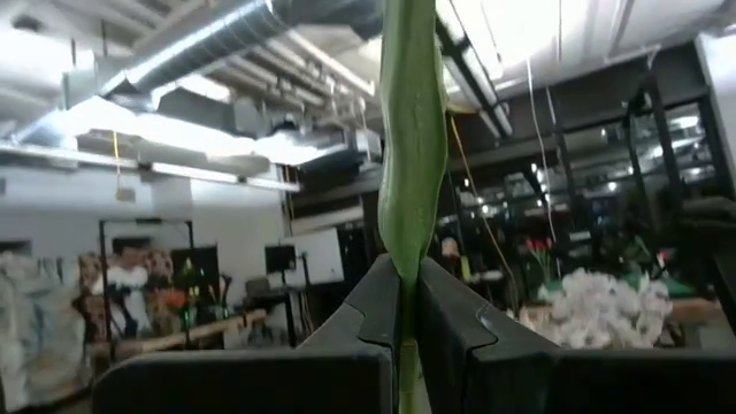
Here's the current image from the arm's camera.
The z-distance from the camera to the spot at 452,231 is 489 cm.
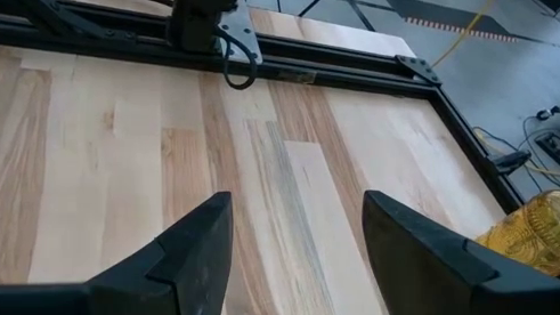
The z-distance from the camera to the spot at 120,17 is 41 cm.
